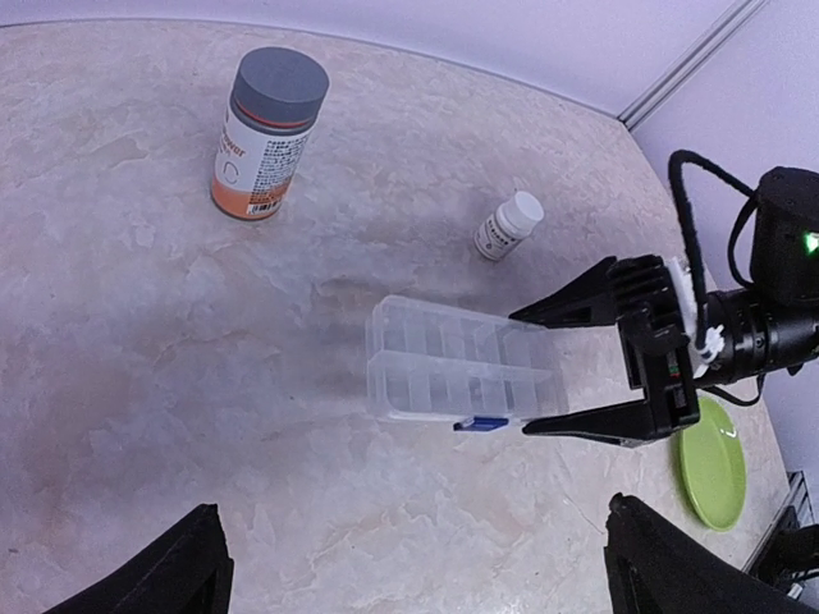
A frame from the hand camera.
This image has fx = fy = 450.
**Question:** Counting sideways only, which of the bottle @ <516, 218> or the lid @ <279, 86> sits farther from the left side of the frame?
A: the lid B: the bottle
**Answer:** B

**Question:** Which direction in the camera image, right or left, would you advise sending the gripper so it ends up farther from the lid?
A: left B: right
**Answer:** B

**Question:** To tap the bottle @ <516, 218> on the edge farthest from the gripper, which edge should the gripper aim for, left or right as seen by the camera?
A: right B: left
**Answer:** A

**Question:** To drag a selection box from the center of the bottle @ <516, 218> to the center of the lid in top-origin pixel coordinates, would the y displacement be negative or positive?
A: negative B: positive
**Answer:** A

